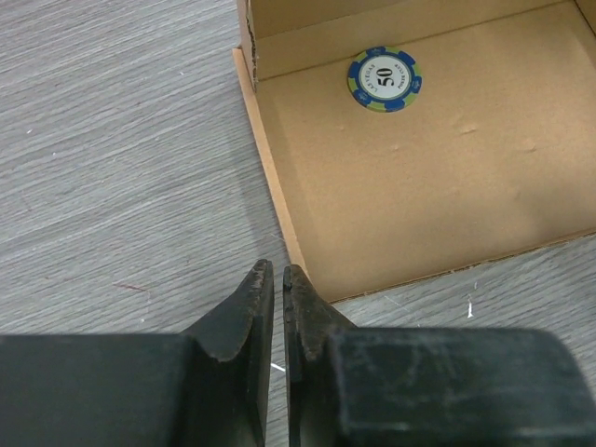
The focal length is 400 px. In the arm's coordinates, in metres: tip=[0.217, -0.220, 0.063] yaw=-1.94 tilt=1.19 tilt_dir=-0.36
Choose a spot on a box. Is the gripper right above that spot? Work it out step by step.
Box: pixel (522, 160)
Where the gripper would land: (280, 294)
Gap right in the picture ~ 0.126 m
Gap up in the picture ~ 0.066 m
Picture right, in the arm's axes = (cos(yaw), sin(yaw)) = (cos(-1.94), sin(-1.94)) = (-0.361, -0.933)
Picture up, in the arm's axes = (-sin(yaw), cos(yaw)) = (0.933, -0.361)
Move = gap right * picture right + gap up * picture up = 0.126 * (-0.361, -0.933) + 0.066 * (0.933, -0.361) = (0.016, -0.141) m
Target = tip + move = (0.217, -0.220) + (0.016, -0.141) = (0.233, -0.361) m
Length of the move = sqrt(0.016**2 + (-0.141)**2) = 0.142 m
Lined up (within 0.02 m)? 0.142 >= 0.02, so no
